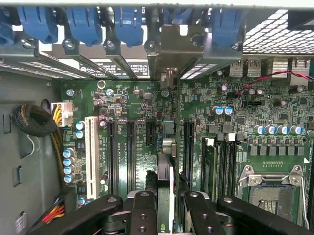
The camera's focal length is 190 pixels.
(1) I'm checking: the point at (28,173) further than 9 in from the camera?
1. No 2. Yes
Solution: 1
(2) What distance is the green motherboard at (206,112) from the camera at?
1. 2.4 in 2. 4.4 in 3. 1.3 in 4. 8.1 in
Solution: 4
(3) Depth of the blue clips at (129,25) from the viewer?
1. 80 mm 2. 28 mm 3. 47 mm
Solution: 1
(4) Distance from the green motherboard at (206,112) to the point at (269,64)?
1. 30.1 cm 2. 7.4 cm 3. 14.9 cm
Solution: 2
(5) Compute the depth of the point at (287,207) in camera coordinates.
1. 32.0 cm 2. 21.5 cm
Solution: 2
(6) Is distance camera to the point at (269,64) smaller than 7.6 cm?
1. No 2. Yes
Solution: 1
